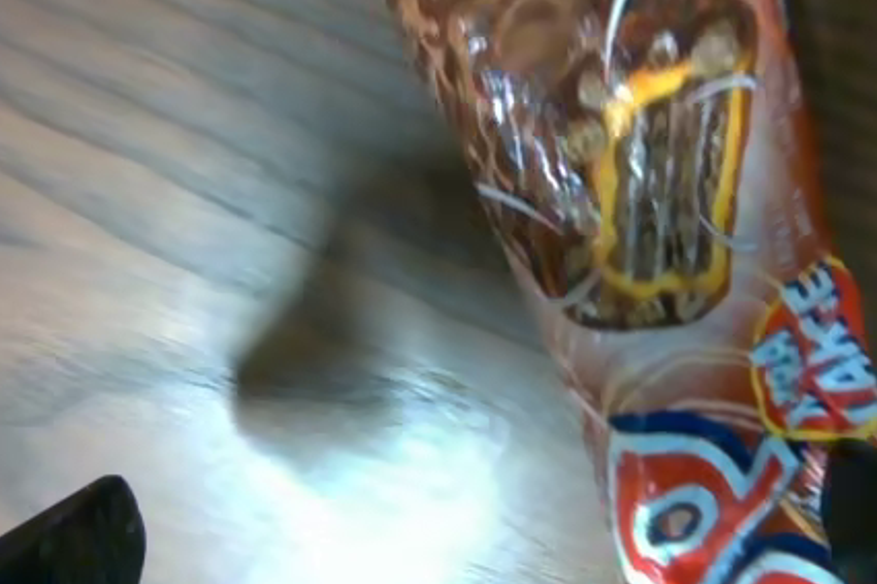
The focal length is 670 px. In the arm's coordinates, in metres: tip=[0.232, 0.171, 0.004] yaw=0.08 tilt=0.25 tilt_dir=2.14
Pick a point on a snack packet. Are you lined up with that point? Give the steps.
Snack packet: at (636, 174)
Spot straight below the gripper: (473, 461)
Gap right in the picture ≈ 0.020 m
Gap up in the picture ≈ 0.050 m
Picture right, in the arm's axes = (cos(yaw), sin(yaw)) = (cos(0.08), sin(0.08)) = (0.997, 0.080)
Picture up, in the arm's axes = (-sin(yaw), cos(yaw)) = (-0.080, 0.997)
Move = gap right × picture right + gap up × picture up = 0.020 × (0.997, 0.080) + 0.050 × (-0.080, 0.997) = (0.016, 0.051) m
Target = tip + move = (0.232, 0.171) + (0.016, 0.051) = (0.248, 0.222) m
Distance to move = √(0.016² + 0.051²) = 0.053 m
Lined up (within 0.02 m)? 0.053 ≥ 0.02, so no
